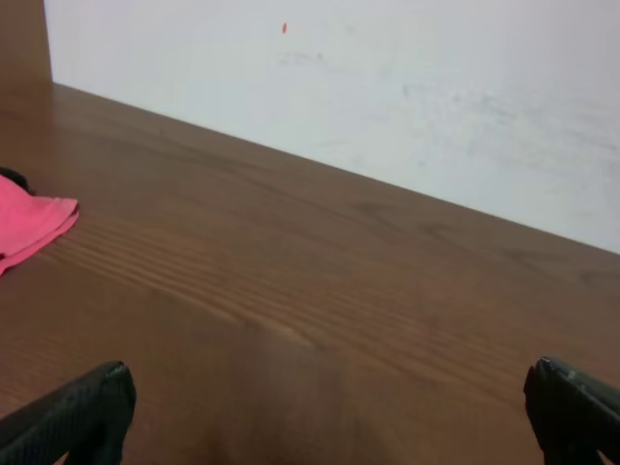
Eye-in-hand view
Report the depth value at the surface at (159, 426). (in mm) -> 250 mm
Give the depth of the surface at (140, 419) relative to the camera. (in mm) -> 252 mm
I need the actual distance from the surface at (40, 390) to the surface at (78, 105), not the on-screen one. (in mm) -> 493 mm
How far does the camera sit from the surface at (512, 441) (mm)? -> 287 mm
